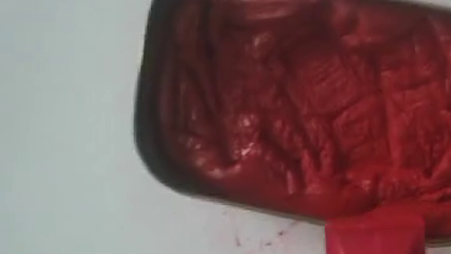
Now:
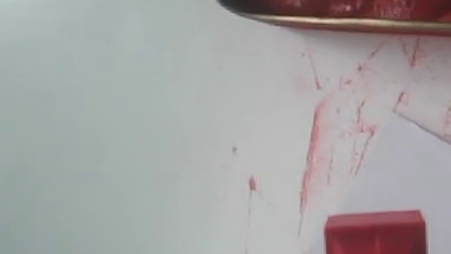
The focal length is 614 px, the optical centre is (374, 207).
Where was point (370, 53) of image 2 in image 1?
[292, 222]
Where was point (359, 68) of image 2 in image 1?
[280, 233]
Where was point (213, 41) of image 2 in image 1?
[125, 184]
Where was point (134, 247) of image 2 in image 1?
out of view
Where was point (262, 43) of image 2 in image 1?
[181, 194]
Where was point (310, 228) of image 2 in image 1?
out of view
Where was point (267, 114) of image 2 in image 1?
out of view
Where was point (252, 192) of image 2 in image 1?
out of view
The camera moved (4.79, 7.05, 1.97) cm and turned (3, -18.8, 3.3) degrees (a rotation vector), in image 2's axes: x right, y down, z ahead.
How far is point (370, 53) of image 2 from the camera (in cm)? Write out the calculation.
Match in image 1: (292, 222)
Lens distortion: small
With the camera's turn undone = (292, 222) rotated by (-3, 18.8, -3.3) degrees = (497, 254)
Disparity in y = 254 - 53 = 201 px
Pixels from centre = 254 - 207 = 47 px
Depth = (focal length * move down - pixels from centre * move ahead) / disparity = (614 * 7.05 - 47 * 1.97) / 201 = (4328.7 - 92.59) / 201 = 4236.11 / 201 = 21.1 cm
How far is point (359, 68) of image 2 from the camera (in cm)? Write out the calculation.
Match in image 1: (280, 233)
Lens distortion: small
With the camera's turn undone = (280, 233) rotated by (-3, 18.8, -3.3) degrees = (486, 265)
Disparity in y = 265 - 68 = 197 px
Pixels from centre = 265 - 207 = 58 px
Depth = (focal length * move down - pixels from centre * move ahead) / disparity = (614 * 7.05 - 58 * 1.97) / 197 = (4328.7 - 114.26) / 197 = 4214.44 / 197 = 21.4 cm
